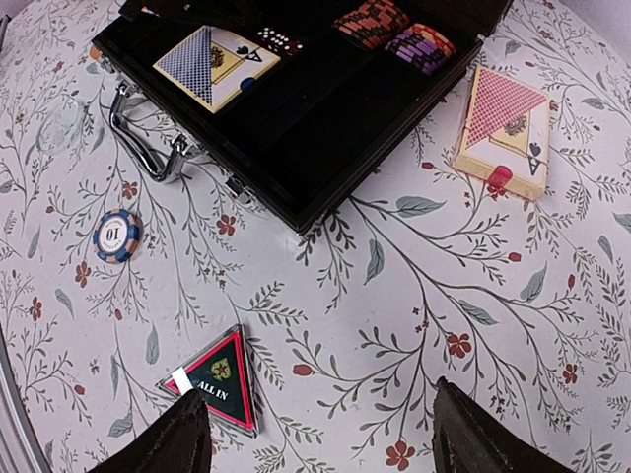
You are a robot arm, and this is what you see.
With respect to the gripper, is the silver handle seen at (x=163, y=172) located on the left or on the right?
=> Left
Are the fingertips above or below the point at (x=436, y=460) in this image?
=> Above
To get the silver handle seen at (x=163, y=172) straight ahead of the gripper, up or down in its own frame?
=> Up
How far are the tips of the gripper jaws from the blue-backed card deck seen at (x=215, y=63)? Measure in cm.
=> Roughly 23.4 cm
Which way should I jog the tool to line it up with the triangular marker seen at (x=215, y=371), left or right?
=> Left
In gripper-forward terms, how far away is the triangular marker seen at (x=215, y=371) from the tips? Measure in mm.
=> Roughly 67 mm
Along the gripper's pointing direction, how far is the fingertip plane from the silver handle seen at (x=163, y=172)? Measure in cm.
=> Roughly 14.6 cm
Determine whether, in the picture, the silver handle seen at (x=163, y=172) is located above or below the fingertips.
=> Above
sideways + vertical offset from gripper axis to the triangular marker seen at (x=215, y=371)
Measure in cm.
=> 6.1 cm to the left / 6.3 cm down
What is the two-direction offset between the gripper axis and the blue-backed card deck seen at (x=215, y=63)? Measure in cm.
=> 7.6 cm to the left / 10.9 cm up
